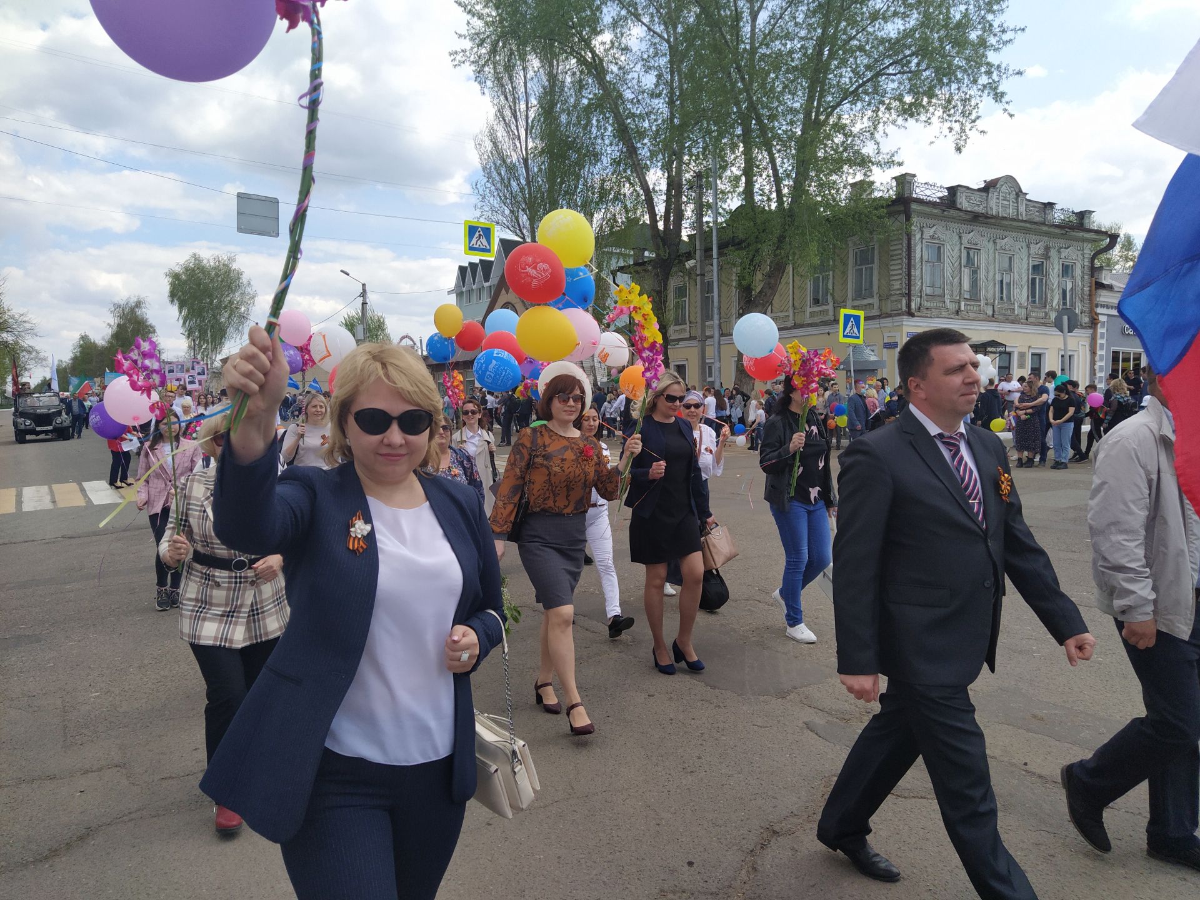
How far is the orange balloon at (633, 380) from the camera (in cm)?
670.7
